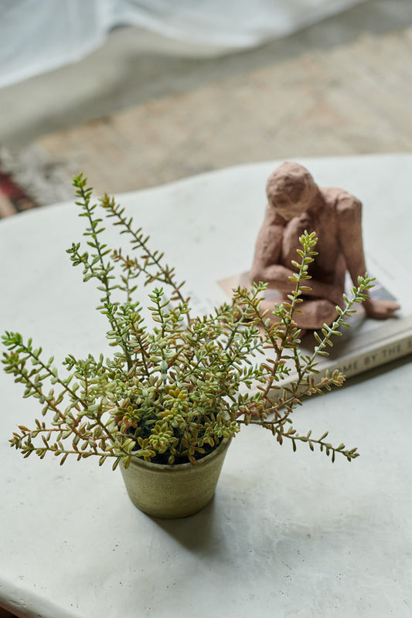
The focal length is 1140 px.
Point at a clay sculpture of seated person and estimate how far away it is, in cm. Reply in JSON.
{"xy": [331, 246], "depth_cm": 120.6}
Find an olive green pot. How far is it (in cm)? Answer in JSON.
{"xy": [174, 484], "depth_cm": 103.3}
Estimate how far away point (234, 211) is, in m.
1.410
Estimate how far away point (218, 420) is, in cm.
99.7
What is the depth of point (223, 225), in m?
1.391
